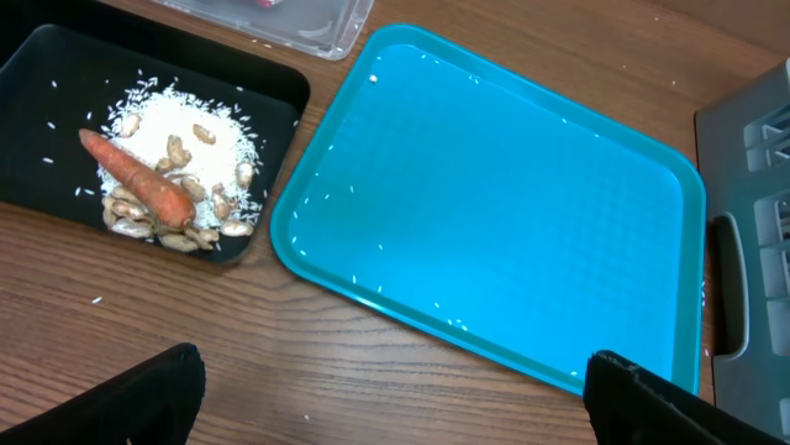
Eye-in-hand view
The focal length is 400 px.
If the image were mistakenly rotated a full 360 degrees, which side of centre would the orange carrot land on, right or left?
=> left
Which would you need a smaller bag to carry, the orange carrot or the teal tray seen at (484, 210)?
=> the orange carrot
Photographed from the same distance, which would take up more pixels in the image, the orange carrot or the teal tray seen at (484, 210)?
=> the teal tray
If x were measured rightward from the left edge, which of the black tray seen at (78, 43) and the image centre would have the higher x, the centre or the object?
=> the centre
